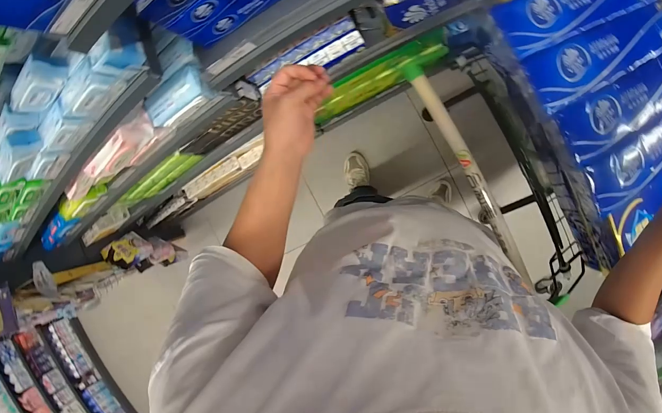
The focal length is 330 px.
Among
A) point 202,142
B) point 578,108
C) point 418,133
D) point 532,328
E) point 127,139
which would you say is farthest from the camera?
point 418,133

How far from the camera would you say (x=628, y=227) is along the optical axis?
332 millimetres

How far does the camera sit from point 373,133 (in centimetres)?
141.5

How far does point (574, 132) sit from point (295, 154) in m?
0.343

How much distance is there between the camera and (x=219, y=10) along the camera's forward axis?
46.9cm

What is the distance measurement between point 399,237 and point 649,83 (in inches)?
16.06

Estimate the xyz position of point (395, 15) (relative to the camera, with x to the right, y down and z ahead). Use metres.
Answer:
(0.151, -0.464, 0.687)

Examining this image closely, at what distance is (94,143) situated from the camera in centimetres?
52.9

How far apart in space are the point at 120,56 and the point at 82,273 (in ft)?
3.113

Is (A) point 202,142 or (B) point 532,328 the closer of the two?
(B) point 532,328

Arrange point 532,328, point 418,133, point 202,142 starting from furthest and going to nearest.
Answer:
point 418,133
point 202,142
point 532,328

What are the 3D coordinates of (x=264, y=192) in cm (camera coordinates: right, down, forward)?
(-7.6, -1.6, 37.0)

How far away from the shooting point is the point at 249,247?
15.04 inches

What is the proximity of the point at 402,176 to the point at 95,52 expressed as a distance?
1272 millimetres

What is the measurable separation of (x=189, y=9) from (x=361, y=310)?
512 mm

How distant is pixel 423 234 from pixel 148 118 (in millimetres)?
621

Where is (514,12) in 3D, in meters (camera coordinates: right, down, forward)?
(0.217, -0.231, 0.294)

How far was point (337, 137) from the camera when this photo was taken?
1.445 meters

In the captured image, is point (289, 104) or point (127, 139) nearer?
point (289, 104)

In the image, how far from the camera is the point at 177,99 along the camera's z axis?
60.3 centimetres

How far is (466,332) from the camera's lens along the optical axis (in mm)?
234

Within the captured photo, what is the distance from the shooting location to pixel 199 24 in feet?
1.564

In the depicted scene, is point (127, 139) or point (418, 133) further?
point (418, 133)
